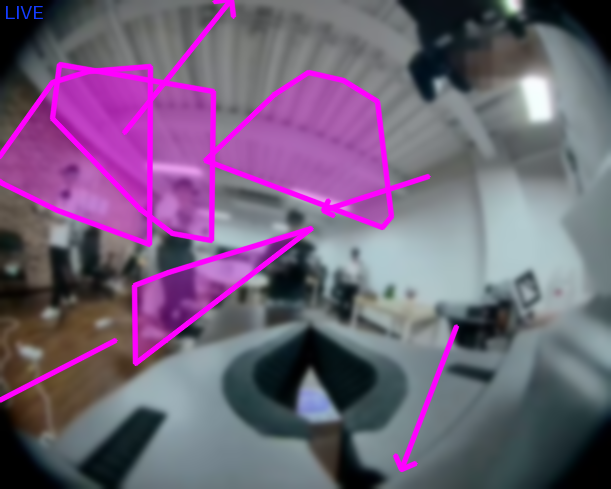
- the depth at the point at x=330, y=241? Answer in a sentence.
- The point at x=330, y=241 has a depth from the camera of 17.7 ft.
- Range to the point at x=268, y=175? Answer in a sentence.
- The depth at the point at x=268, y=175 is 10.8 ft.
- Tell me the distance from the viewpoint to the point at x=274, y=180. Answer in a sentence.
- The range from the camera to the point at x=274, y=180 is 11.4 ft.
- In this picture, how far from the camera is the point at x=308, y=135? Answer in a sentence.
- Along the camera's viewing axis, the point at x=308, y=135 is 6.3 ft out.
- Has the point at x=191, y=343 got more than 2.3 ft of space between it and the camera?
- Yes
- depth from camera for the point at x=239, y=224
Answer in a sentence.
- The point at x=239, y=224 is at a depth of 17.5 ft.
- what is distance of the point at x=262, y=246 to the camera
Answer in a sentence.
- The point at x=262, y=246 lies at roughly 18.4 ft from the camera.
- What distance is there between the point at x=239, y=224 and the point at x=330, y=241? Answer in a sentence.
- The distance of the point at x=239, y=224 from the point at x=330, y=241 is about 11.1 ft.
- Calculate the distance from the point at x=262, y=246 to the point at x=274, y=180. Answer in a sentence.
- The point at x=262, y=246 and the point at x=274, y=180 sit about 9.2 ft from each other.
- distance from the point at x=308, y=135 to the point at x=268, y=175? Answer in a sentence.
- A string stretched from the point at x=308, y=135 to the point at x=268, y=175 would measure 5.4 ft.
